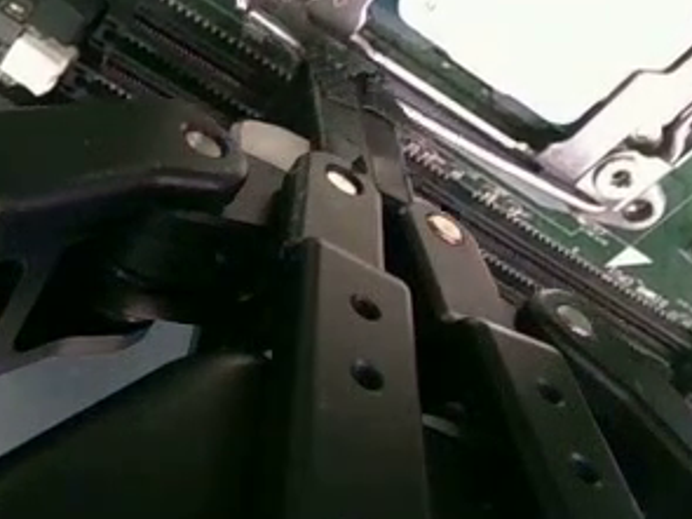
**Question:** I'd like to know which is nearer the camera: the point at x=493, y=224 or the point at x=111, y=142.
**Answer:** The point at x=111, y=142.

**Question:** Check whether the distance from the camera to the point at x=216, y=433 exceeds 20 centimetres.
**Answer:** No.

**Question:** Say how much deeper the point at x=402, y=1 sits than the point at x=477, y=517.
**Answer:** 5.5 centimetres.

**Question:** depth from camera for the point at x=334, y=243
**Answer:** 10.6 centimetres.

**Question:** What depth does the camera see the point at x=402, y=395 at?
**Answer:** 8.5 centimetres.

